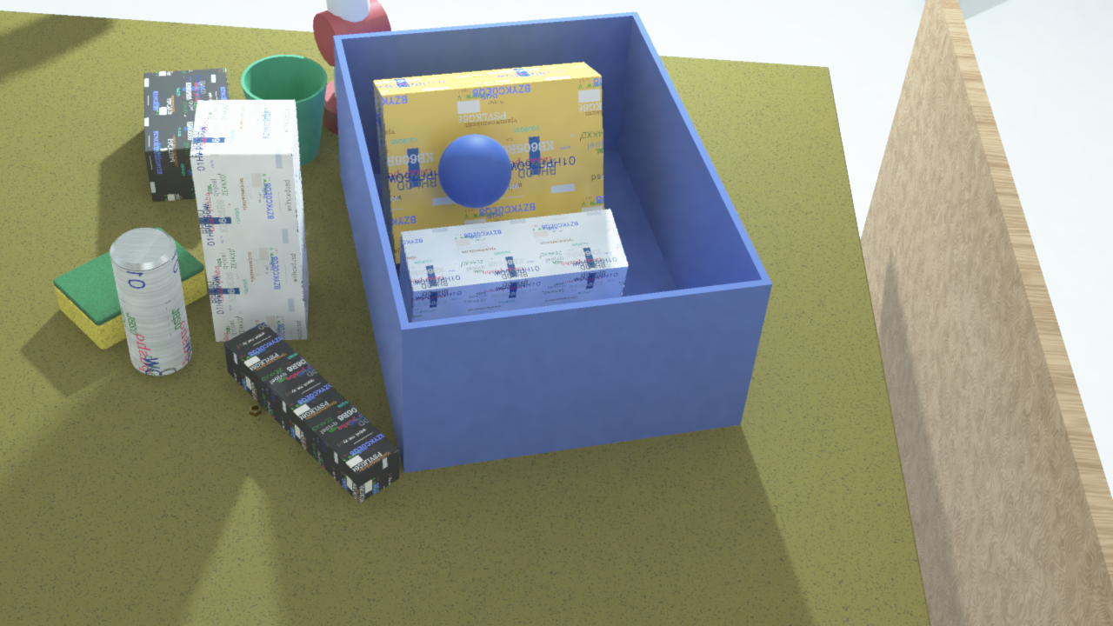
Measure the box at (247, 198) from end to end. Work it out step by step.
True size: about 20.6 cm
Opposite edges: (240, 100), (257, 324)
Size in the image = sqrt((257 - 240)^2 + (324 - 100)^2) = 225 px
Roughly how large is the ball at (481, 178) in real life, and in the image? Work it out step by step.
True size: about 6.5 cm
Opposite edges: (449, 145), (500, 197)
Size in the image = sqrt((500 - 449)^2 + (197 - 145)^2) = 73 px
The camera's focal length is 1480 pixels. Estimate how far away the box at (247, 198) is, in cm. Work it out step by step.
Distance = focal length * true size / size in the image = 1480 * 20.6 / 225 = 135.5 cm
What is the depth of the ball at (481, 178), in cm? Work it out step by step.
Distance = focal length * true size / size in the image = 1480 * 6.5 / 73 = 131.8 cm
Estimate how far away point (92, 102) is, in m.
1.578
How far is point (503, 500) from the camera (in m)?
1.227
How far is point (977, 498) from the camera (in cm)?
136.5
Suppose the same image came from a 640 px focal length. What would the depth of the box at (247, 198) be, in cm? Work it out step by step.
Distance = focal length * true size / size in the image = 640 * 20.6 / 225 = 58.6 cm
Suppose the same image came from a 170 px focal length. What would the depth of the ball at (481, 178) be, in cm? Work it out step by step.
Distance = focal length * true size / size in the image = 170 * 6.5 / 73 = 15.1 cm
